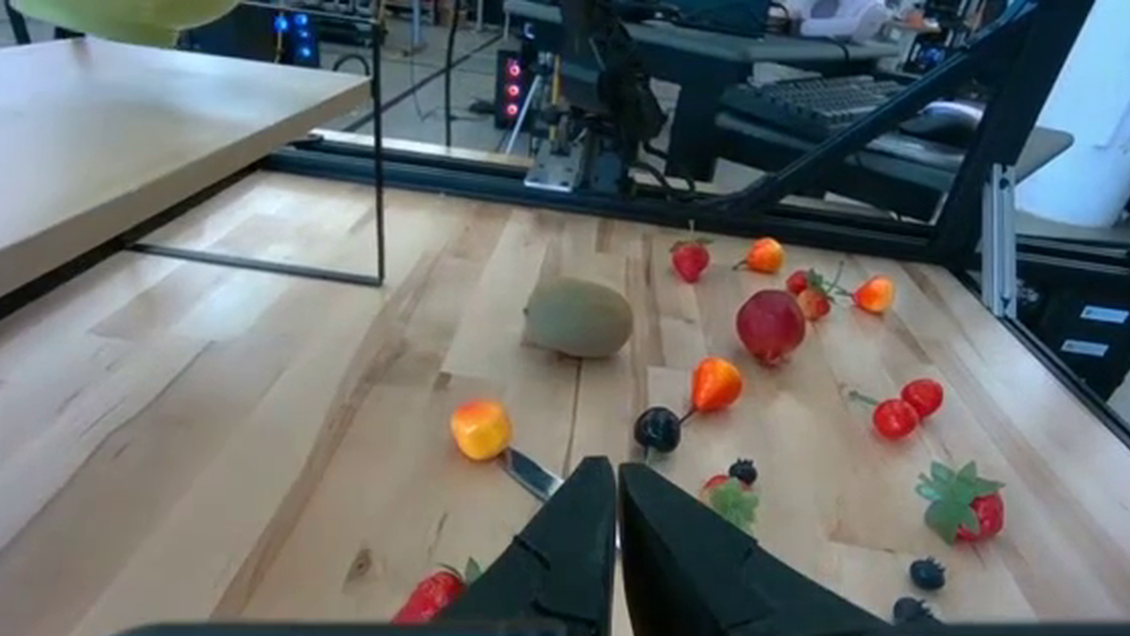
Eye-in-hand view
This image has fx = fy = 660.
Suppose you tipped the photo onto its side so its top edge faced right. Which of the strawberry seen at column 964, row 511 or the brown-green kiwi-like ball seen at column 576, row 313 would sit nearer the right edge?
the brown-green kiwi-like ball

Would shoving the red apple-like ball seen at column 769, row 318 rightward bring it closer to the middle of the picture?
no

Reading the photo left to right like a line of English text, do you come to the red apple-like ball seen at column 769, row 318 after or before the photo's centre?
after

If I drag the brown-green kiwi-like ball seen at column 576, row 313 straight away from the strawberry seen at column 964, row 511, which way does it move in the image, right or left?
left

